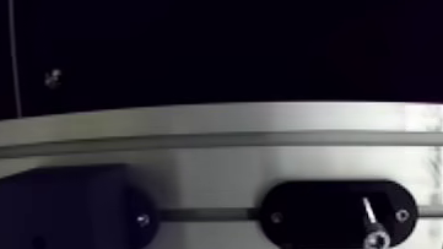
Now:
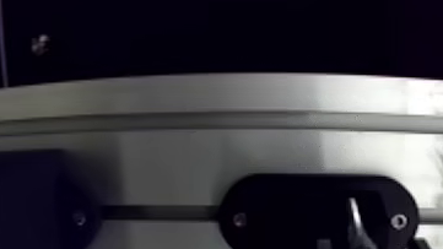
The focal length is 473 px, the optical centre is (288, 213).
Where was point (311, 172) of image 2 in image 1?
[331, 179]
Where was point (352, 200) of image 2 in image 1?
[365, 200]
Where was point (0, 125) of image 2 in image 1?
[68, 144]
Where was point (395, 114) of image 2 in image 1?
[396, 131]
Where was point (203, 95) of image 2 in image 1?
[244, 119]
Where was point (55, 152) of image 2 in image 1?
[120, 166]
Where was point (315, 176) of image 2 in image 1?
[335, 181]
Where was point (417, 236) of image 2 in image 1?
[417, 228]
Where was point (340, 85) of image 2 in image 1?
[350, 110]
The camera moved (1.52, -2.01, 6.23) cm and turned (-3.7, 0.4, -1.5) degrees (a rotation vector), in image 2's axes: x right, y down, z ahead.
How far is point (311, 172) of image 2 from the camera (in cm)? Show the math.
In image 1: (331, 179)
Lens distortion: small
Without the rotation = (331, 179) rotated by (3.7, -0.4, 1.5) degrees = (329, 149)
Shift in y = 149 - 172 = -23 px
Pixels from centre = 149 - 213 = -64 px
Depth = (focal length * move down - pixels from centre * move ahead) / shift = (473 * (-2.01) - (-64) * 6.23) / (-23) = (-950.73 - (-398.72)) / (-23) = -552.01 / (-23) = 24.0 cm
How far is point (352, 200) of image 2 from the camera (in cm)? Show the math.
In image 1: (365, 200)
Lens distortion: small
Without the rotation = (365, 200) rotated by (3.7, -0.4, 1.5) degrees = (363, 171)
Shift in y = 171 - 200 = -29 px
Pixels from centre = 171 - 213 = -42 px
Depth = (focal length * move down - pixels from centre * move ahead) / shift = (473 * (-2.01) - (-42) * 6.23) / (-29) = (-950.73 - (-261.66)) / (-29) = -689.07 / (-29) = 23.8 cm
